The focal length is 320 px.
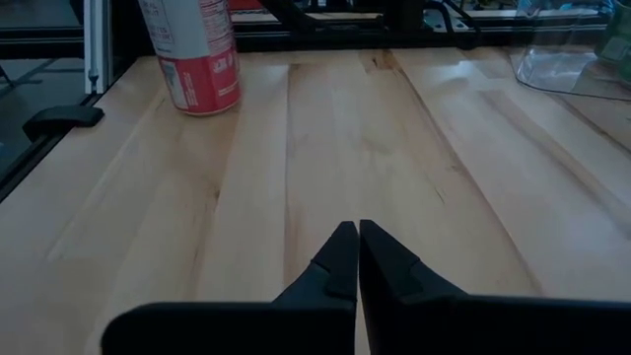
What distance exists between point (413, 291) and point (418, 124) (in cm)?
25.5

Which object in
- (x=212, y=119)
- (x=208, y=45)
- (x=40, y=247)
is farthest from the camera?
(x=212, y=119)

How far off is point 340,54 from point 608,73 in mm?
314

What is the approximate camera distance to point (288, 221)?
0.21 m

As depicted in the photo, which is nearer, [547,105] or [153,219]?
[153,219]

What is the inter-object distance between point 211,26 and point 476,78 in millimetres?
292

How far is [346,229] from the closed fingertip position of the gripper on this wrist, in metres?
0.01

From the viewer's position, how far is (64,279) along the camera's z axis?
176mm

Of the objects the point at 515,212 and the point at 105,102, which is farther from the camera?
the point at 105,102

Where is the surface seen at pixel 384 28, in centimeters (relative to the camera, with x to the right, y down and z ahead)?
(9.4, -20.9, 44.1)

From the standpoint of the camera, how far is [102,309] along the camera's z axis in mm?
163

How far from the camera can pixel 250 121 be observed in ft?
0.98

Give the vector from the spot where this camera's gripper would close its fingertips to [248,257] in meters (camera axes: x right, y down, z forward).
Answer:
(-0.050, 0.027, 0.077)

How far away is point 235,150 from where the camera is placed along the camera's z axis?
0.27 meters

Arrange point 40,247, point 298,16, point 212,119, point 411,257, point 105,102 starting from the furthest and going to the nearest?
point 298,16 > point 105,102 > point 212,119 > point 40,247 > point 411,257

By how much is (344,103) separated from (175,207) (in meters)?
0.19

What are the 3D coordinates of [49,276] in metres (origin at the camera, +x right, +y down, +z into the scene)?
(-0.149, 0.054, 0.177)

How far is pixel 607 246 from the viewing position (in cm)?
19.1

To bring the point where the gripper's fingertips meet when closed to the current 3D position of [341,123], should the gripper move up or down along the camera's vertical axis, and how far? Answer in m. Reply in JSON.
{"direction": "up", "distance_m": 0.070}

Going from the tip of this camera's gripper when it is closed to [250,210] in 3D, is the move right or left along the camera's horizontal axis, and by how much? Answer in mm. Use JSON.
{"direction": "left", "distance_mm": 54}

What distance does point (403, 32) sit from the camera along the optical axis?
429 millimetres

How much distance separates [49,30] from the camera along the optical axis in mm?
438

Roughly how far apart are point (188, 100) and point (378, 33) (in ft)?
0.89

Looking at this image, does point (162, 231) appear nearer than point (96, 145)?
Yes

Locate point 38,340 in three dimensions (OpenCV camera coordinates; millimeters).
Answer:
(-132, 77, 151)

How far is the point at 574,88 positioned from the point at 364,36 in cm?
24.8

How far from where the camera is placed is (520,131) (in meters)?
0.28
